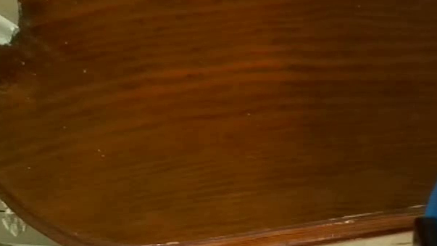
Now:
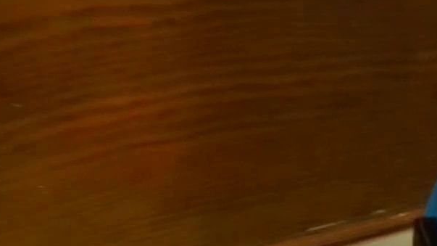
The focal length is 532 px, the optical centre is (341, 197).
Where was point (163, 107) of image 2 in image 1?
[217, 82]
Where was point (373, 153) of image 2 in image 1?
[419, 147]
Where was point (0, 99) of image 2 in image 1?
[71, 64]
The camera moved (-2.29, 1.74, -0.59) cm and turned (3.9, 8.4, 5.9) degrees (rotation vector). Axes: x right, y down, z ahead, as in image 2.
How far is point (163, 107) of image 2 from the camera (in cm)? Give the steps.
Match in image 1: (217, 82)
Lens distortion: small
With the camera's turn undone = (217, 82) rotated by (-3.9, -8.4, -5.9) degrees = (123, 133)
Shift in x = 123 − 163 = -40 px
Pixels from centre = 123 − 341 = -218 px
Depth = (focal length × move right − pixels from centre × move ahead) ÷ shift = (532 × (-2.29) − (-218) × (-0.59)) ÷ (-40) = (-1218.28 − 128.62) ÷ (-40) = -1346.9 ÷ (-40) = 33.7 cm
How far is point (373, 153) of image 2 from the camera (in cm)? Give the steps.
Match in image 1: (419, 147)
Lens distortion: small
With the camera's turn undone = (419, 147) rotated by (-3.9, -8.4, -5.9) degrees = (337, 180)
Shift in x = 337 − 373 = -36 px
Pixels from centre = 337 − 341 = -4 px
Depth = (focal length × move right − pixels from centre × move ahead) ÷ shift = (532 × (-2.29) − (-4) × (-0.59)) ÷ (-36) = (-1218.28 − 2.36) ÷ (-36) = -1220.64 ÷ (-36) = 33.9 cm
